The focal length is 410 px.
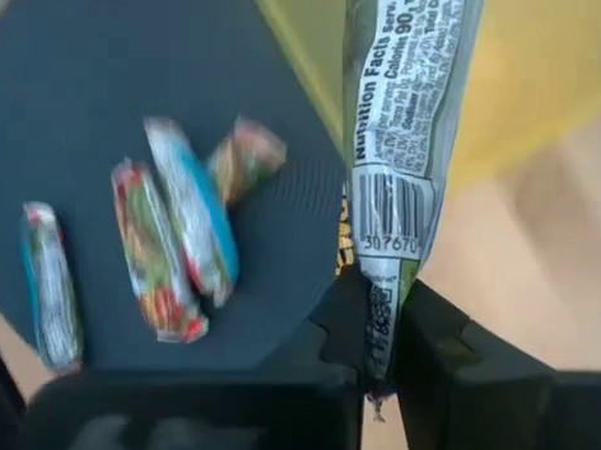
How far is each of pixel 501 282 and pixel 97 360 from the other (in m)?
0.32

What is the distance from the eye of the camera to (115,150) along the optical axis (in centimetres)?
33.1

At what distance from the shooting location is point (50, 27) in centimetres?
33.9

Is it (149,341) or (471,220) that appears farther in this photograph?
(149,341)

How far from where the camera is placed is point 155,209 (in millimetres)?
288

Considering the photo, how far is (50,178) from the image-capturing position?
34.5cm

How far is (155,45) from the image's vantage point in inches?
12.59

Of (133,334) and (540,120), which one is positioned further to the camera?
(133,334)

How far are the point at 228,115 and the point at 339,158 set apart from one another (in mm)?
89

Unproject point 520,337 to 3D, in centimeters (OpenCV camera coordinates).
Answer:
(15.2, 7.8, 26.9)

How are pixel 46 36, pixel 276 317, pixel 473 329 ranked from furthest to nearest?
pixel 46 36 → pixel 276 317 → pixel 473 329

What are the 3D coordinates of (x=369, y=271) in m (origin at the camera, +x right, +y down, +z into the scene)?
(0.015, 0.010, 0.084)

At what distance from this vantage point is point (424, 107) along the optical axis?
82mm

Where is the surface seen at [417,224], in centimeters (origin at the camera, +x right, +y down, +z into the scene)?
(2.4, 0.0, 8.4)

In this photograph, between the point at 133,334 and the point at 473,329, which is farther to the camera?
the point at 133,334

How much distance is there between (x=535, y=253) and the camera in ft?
0.87

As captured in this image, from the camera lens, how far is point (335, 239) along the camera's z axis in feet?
0.96

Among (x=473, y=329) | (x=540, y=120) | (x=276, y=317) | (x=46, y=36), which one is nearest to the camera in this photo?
(x=473, y=329)

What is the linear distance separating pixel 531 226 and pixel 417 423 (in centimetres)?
23.4

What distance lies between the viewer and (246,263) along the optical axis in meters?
0.31

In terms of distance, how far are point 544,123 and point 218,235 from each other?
0.23 meters

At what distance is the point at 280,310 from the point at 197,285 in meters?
0.06

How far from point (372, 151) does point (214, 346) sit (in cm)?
27.2
